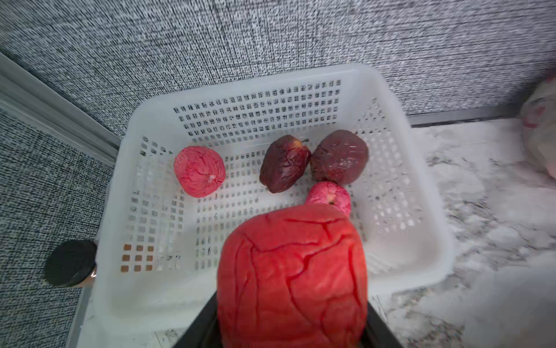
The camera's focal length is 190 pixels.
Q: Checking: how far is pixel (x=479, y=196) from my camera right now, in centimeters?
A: 29.1 cm
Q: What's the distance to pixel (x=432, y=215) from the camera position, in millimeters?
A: 192 mm
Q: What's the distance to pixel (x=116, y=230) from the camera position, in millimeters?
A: 206 mm
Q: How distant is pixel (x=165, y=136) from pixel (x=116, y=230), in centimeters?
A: 13.8 cm
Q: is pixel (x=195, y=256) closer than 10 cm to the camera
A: no
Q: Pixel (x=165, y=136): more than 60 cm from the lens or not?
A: no
